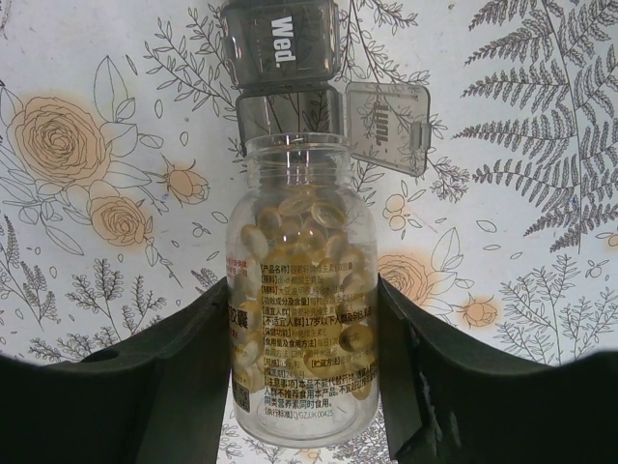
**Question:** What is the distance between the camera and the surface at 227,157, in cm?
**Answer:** 17.0 cm, roughly.

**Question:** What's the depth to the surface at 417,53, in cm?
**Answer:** 15.4 cm, roughly.

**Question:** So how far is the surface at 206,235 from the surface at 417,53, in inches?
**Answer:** Best guess: 4.9 in.

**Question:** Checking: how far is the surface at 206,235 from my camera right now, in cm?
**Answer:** Depth: 18.7 cm.

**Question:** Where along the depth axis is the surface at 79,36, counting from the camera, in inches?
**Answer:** Roughly 5.8 in from the viewpoint.

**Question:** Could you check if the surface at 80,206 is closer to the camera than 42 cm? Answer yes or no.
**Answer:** Yes.

